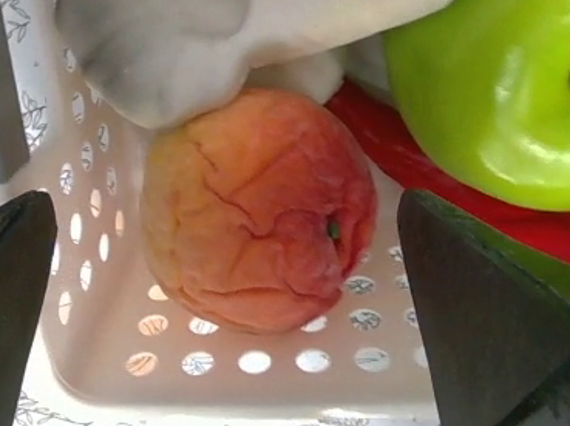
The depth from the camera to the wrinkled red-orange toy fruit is fifteen centimetres.
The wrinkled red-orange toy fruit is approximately six centimetres in width.
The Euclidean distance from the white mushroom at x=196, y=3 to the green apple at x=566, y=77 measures nine centimetres.
